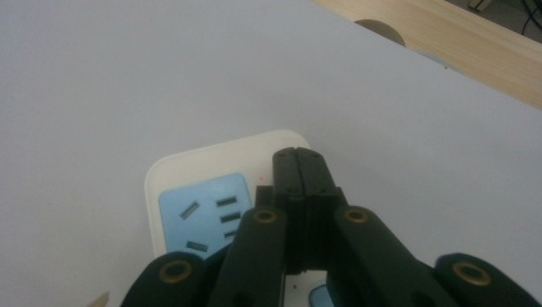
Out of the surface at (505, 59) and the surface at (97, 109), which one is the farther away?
The surface at (505, 59)
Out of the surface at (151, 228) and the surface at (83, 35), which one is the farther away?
The surface at (83, 35)
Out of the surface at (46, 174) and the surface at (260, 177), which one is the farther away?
The surface at (46, 174)
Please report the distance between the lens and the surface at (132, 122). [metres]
0.154 m
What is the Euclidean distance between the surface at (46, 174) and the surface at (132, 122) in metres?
0.048 m
